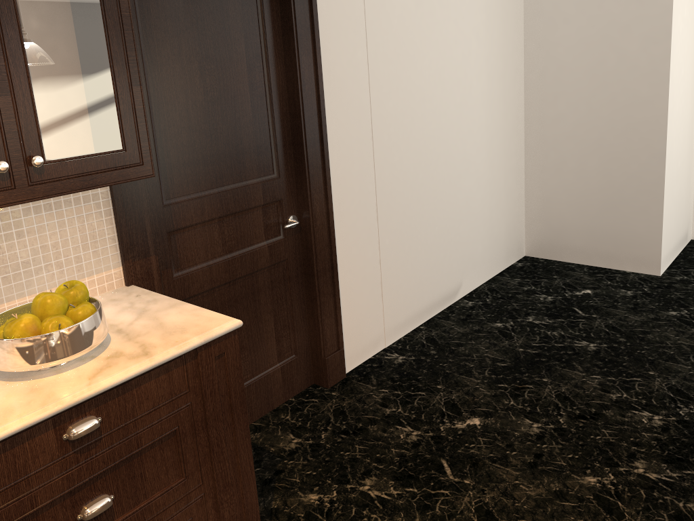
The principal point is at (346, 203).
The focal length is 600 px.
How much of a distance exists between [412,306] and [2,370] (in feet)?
8.47

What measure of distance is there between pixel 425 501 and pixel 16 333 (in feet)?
5.26

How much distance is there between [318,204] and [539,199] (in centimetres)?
251

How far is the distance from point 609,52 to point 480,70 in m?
0.96

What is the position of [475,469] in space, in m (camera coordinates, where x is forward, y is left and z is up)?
(2.45, -0.53, -1.09)

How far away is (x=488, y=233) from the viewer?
14.7 feet

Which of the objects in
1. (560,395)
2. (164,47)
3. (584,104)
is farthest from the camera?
(584,104)

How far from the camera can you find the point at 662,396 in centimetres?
287

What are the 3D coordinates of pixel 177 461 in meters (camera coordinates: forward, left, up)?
(1.75, 0.49, -0.75)

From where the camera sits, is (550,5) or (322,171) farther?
(550,5)

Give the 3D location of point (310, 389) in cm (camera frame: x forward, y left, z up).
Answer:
(316, 20, -98)

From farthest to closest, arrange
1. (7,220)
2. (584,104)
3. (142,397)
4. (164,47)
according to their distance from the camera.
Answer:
(584,104)
(164,47)
(7,220)
(142,397)

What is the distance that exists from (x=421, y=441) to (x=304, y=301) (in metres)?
0.89

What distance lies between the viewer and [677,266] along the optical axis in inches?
178

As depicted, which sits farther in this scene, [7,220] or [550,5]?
[550,5]

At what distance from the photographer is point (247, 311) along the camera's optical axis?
283cm

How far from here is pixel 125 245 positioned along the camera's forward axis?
2.19 m

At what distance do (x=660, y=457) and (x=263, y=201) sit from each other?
2011mm

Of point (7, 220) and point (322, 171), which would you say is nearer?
point (7, 220)

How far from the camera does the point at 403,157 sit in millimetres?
3534

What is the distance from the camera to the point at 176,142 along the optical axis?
2.45 meters

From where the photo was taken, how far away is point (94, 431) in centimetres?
153

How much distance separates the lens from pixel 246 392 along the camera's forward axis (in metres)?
2.85
